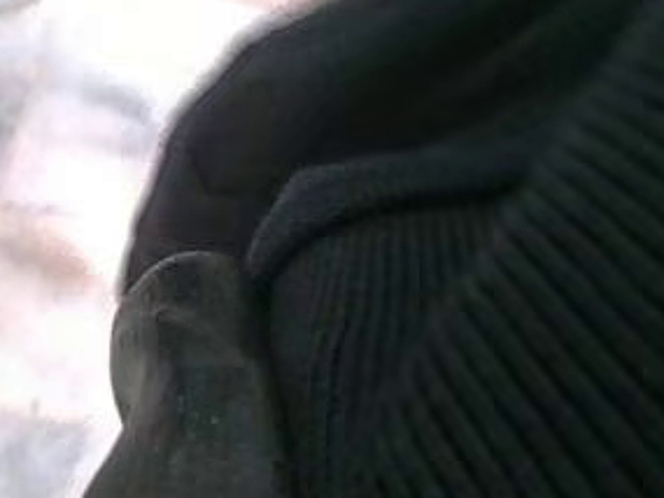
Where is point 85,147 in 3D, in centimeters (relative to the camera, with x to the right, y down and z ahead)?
(-23.6, -9.7, 88.6)

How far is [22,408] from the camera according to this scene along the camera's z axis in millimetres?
749

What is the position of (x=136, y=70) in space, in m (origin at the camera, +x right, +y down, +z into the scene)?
(-0.198, -0.181, 0.946)

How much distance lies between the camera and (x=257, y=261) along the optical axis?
0.298ft

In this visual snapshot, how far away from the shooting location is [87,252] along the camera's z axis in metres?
0.832

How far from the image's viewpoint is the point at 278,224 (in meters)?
0.091

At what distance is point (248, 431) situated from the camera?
6.5cm

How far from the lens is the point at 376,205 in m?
0.082

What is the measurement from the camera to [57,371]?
77.2 centimetres

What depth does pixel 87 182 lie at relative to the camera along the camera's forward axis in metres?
0.867

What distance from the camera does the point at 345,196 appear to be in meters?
0.085
